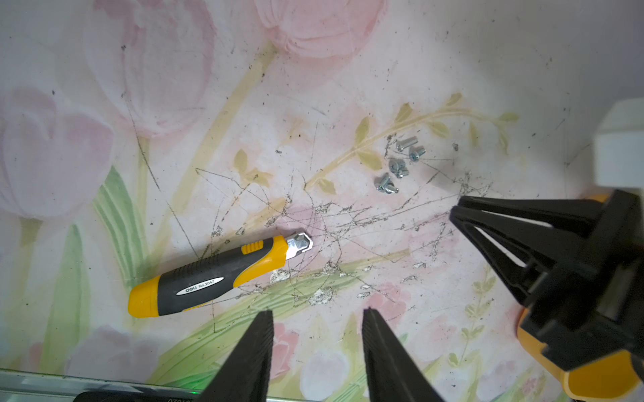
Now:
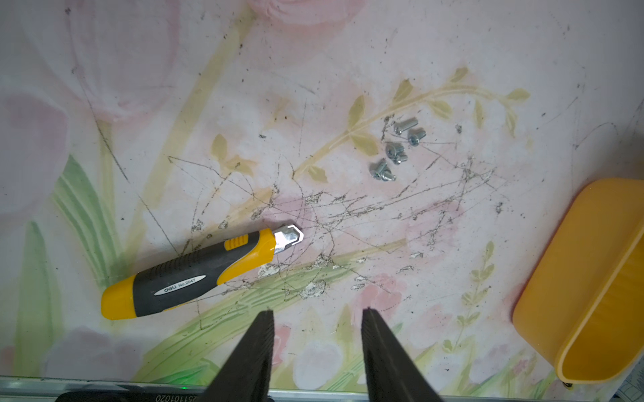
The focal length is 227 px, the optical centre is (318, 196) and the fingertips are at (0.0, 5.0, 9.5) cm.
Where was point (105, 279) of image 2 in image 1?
[131, 280]
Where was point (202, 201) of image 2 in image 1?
[222, 209]
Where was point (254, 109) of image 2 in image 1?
[272, 128]
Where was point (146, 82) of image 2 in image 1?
[181, 105]
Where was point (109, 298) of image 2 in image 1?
[135, 296]
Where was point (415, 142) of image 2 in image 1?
[415, 158]
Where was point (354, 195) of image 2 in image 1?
[360, 206]
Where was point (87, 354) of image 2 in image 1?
[107, 353]
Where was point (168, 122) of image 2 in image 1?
[197, 138]
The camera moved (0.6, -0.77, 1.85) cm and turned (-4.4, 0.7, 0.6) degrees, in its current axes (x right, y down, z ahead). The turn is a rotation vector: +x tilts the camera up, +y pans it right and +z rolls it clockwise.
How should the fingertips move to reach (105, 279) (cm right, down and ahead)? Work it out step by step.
Same point in image 1: (131, 280)
Lens distortion: small
Corrected for the turn = (131, 280) rotated by (4.4, -0.7, -0.6) degrees = (132, 263)
Disparity in x = 132 - 105 = 27 px
Pixels from centre = 132 - 318 = -186 px
Depth = (focal length * move right - pixels from centre * move ahead) / disparity = (227 * 0.6 - (-186) * 1.85) / 27 = (136.2 - (-344.1)) / 27 = 480.3 / 27 = 17.8 cm
Right of the camera ~ -16.7 cm
Down from the camera ~ 6.1 cm
From the fingertips = (right, down, depth) - fingertips = (-16.7, 6.1, 17.8) - (0.0, 5.0, 9.5) = (-16.7, 1.1, 8.3) cm
Would closing now pinch that exact spot? no
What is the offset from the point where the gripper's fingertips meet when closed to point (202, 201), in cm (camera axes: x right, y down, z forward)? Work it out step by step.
Same point in image 1: (222, 209)
Lens distortion: small
Corrected for the turn = (222, 209) rotated by (4.4, -0.7, -0.6) degrees = (219, 193)
Disparity in x = 219 - 202 = 17 px
Pixels from centre = 219 - 318 = -99 px
Depth = (focal length * move right - pixels from centre * move ahead) / disparity = (227 * 0.6 - (-99) * 1.85) / 17 = (136.2 - (-183.15)) / 17 = 319.35 / 17 = 18.8 cm
Right of the camera = (x - centre x) * depth / focal length = (202 - 318) * 18.8 / 227 = -9.6 cm
Down from the camera = (y - centre y) * depth / focal length = (201 - 196) * 18.8 / 227 = 0.4 cm
From the fingertips = (right, down, depth) - fingertips = (-9.6, 0.4, 18.8) - (0.0, 5.0, 9.5) = (-9.6, -4.6, 9.3) cm
Would closing now pinch that exact spot? no
